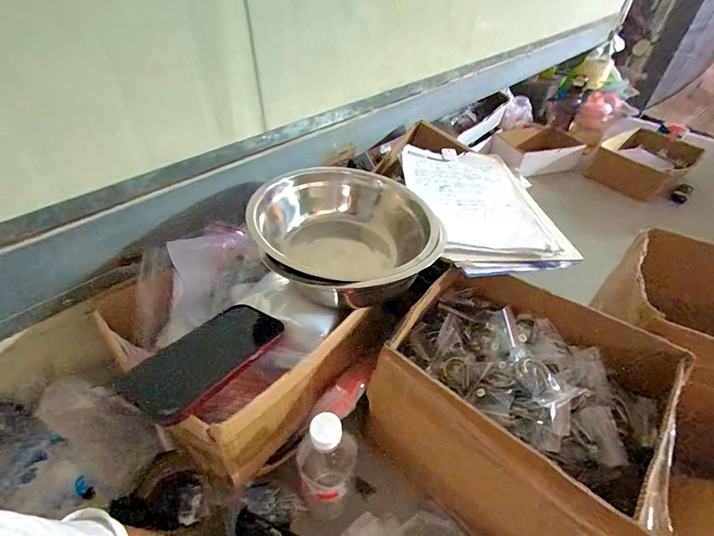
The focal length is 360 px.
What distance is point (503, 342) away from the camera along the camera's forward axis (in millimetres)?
485

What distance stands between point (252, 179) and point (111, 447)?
42.1 cm

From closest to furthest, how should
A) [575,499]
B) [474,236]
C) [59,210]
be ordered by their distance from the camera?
[575,499] < [59,210] < [474,236]

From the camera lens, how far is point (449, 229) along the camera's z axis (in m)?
0.56

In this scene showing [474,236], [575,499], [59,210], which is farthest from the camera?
[474,236]

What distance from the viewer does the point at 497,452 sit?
37.3 cm

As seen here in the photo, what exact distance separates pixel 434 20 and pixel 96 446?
3.146ft

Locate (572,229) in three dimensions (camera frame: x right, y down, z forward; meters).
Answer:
(0.805, -0.144, 1.357)

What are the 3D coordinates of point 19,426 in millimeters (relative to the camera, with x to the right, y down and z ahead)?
(-419, 197, 451)

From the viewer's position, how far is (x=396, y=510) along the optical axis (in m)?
0.50

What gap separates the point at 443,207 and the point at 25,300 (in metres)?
0.58

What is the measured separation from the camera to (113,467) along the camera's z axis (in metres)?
0.47

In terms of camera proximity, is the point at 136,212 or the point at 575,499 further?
the point at 136,212

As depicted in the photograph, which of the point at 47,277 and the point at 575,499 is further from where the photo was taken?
the point at 47,277

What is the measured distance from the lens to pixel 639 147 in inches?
47.69

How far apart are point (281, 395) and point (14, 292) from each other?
0.33 m

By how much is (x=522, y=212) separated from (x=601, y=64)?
137.6cm

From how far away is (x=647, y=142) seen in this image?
3.934ft

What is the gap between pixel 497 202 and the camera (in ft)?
2.08

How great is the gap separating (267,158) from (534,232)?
17.31 inches

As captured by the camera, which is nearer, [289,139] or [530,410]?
[530,410]

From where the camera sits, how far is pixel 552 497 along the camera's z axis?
1.147 ft

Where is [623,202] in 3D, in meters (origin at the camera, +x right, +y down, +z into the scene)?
(0.926, -0.229, 1.262)
